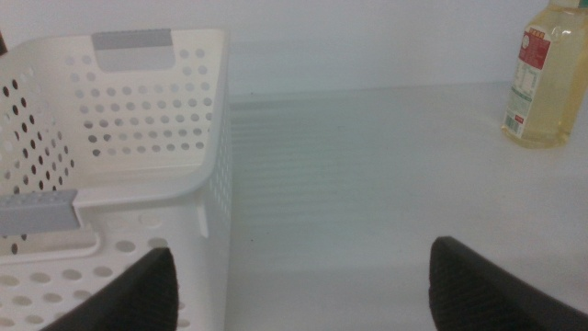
Which is the far one, the spot at (390, 98) or the spot at (164, 134)? the spot at (390, 98)
How far off is the spot at (255, 257) from whoever took this picture? approximately 34.4 cm
What distance is there between the spot at (390, 98) and the spot at (439, 196)? approximately 24.4 cm
The spot at (195, 151) and the spot at (152, 291): which one is nearer to the camera? the spot at (152, 291)
Could you estimate how far the spot at (567, 211) is from the camera? approximately 37.2 cm
What distance is there between the spot at (567, 211) and the spot at (195, 151)? approximately 36.5 cm
How far away from the viewer does the spot at (439, 196) sit? approximately 40.4 cm
How much is the distance from the spot at (164, 134) to the spot at (152, 291)? approximately 36.1 cm
